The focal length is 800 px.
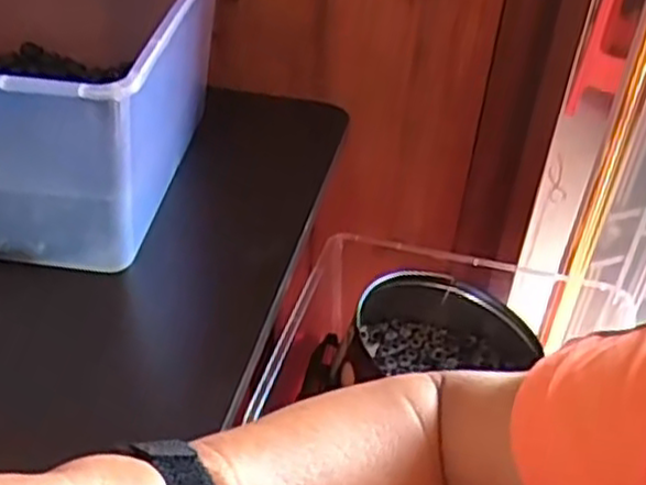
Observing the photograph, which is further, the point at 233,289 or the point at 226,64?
the point at 226,64

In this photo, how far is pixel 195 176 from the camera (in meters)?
0.64

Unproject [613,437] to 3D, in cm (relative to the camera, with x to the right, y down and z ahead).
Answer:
(9.3, 6.3, 25.8)

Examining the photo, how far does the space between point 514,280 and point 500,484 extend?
0.49m

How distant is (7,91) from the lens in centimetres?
43.6

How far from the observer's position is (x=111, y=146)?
0.47 meters

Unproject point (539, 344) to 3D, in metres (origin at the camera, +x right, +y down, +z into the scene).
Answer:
(0.217, 0.105, 0.811)

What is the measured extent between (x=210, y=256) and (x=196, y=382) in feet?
0.32

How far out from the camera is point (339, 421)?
33.0 cm

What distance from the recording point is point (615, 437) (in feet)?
0.84

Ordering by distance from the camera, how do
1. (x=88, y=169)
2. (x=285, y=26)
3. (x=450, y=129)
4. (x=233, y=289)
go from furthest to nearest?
1. (x=450, y=129)
2. (x=285, y=26)
3. (x=233, y=289)
4. (x=88, y=169)

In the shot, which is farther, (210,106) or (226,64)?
(226,64)

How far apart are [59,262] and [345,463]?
11.83 inches

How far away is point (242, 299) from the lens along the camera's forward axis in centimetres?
61.2

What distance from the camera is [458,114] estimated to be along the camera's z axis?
91.2cm

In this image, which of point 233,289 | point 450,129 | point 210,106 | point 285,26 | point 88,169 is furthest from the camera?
point 450,129

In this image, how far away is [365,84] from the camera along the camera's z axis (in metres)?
0.86

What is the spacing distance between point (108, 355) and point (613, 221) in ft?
1.83

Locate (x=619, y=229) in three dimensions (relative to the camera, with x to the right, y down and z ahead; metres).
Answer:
(0.313, -0.011, 0.873)

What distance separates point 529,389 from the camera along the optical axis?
0.30 meters

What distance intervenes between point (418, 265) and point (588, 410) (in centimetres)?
55.3

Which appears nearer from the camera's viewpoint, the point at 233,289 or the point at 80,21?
the point at 233,289

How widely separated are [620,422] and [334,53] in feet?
2.06
